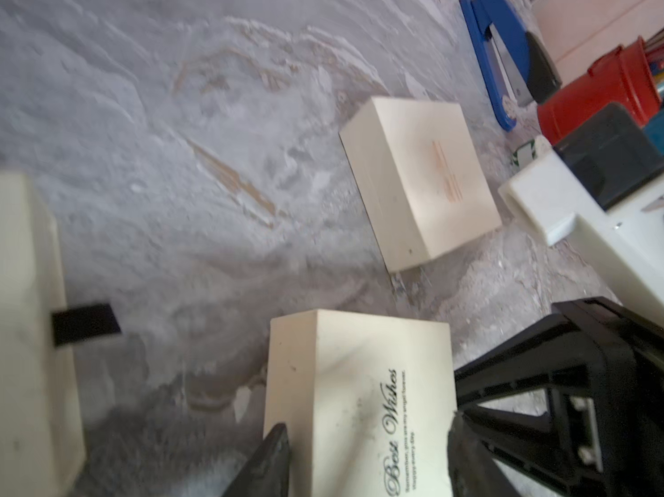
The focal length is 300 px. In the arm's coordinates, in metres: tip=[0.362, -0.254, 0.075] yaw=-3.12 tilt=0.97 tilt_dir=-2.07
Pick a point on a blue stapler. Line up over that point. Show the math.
Blue stapler: pixel (512, 56)
Spot straight below the gripper: (359, 429)
Error right in the image ≈ 0.198 m
Error up in the image ≈ 0.310 m
Image right, in the arm's axes = (cos(yaw), sin(yaw)) = (cos(-3.12), sin(-3.12)) = (-1.000, -0.022)
Image up, in the arm's axes = (-sin(yaw), cos(yaw)) = (0.022, -1.000)
Move = error right * image right + error up * image up = 0.198 * (-1.000, -0.022) + 0.310 * (0.022, -1.000) = (-0.191, -0.314) m
New position = tip + move = (0.362, -0.254) + (-0.191, -0.314) = (0.171, -0.568) m
Length of the move = sqrt((-0.191)^2 + (-0.314)^2) = 0.368 m
Lined up to begin with (within 0.02 m)? 0.368 >= 0.02, so no
